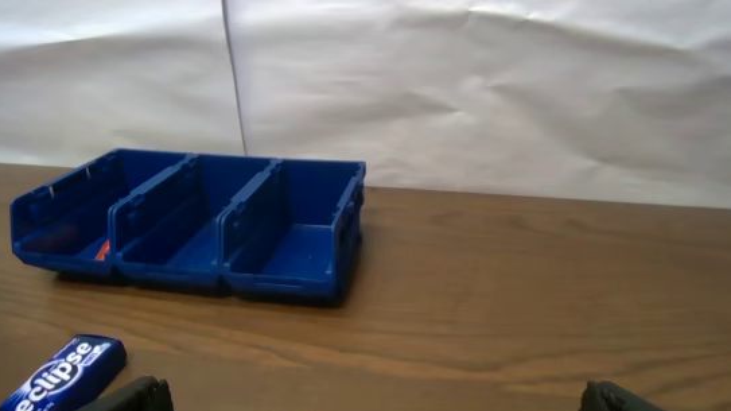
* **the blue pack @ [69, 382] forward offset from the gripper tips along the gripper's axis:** 5.2 inches
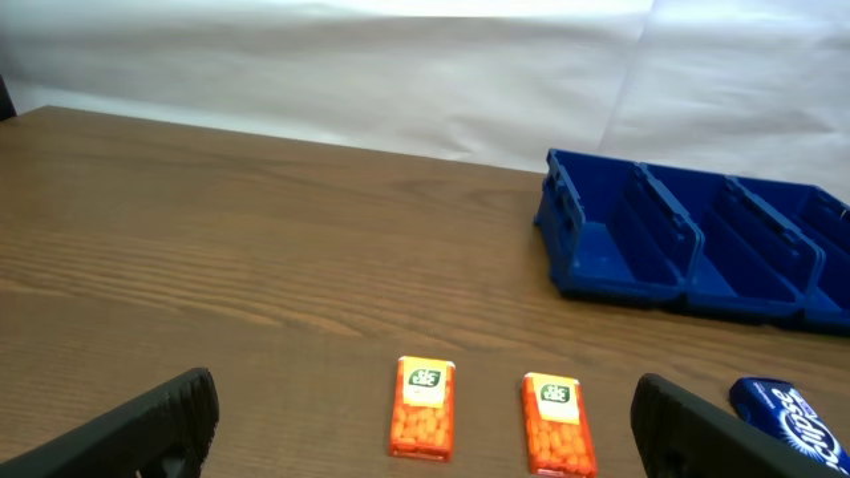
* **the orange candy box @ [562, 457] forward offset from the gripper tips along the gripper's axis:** 4.0 inches
